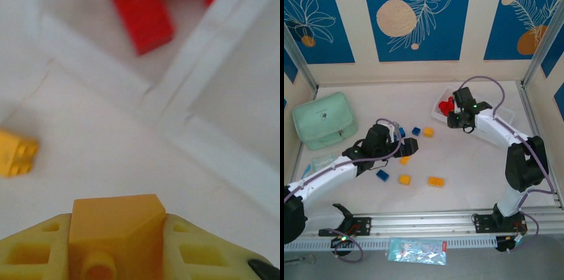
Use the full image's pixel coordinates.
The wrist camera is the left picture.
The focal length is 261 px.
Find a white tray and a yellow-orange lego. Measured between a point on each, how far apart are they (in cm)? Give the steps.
White tray: at (214, 44), depth ~ 12.6 cm
Yellow-orange lego: at (114, 226), depth ~ 8.0 cm
Gap in the image plane ~ 8.7 cm
Depth gap = 12.6 - 8.0 = 4.6 cm
Total distance = sqrt(gap in the image plane**2 + depth gap**2) = sqrt(8.7**2 + 4.6**2) = 9.8 cm
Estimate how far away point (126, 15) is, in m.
0.190
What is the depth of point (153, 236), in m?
0.083
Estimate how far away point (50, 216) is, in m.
0.218
